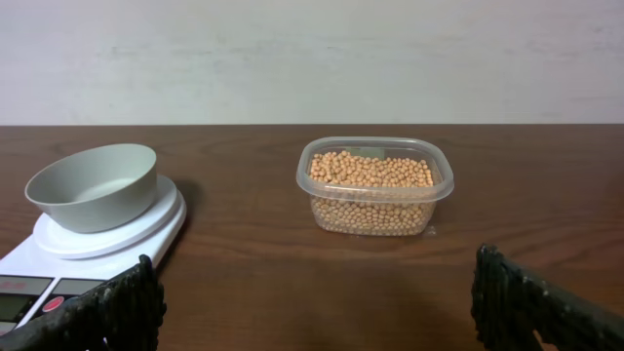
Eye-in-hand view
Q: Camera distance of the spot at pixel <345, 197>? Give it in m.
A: 0.306 m
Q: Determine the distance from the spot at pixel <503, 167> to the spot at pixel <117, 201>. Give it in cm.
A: 50.2 cm
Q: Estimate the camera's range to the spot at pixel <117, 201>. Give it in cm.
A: 29.7 cm
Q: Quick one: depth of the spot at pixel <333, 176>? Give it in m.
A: 0.346 m
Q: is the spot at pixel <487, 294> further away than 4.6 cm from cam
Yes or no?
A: yes
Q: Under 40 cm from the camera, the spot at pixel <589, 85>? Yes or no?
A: no
